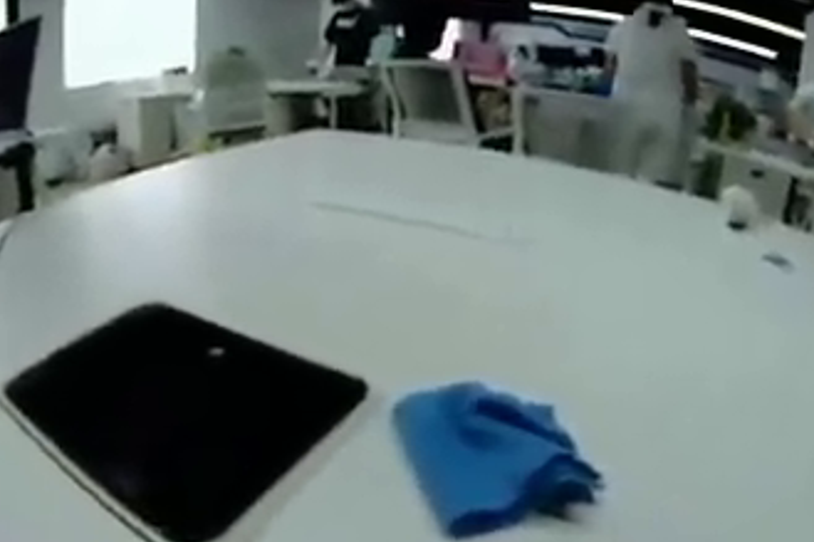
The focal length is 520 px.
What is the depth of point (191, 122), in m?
3.702
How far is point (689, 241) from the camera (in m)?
0.695
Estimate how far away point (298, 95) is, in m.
3.760
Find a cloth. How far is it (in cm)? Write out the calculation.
Location: (491, 456)
Endpoints: (411, 472), (570, 435)
Span in pixels = √((570 − 411)² + (472 − 435)²) = 163 px
Real span ≈ 8.5 cm
Distance from the camera = focal length × real span / span in pixels = 520 × 8.5 / 163 = 27.1 cm
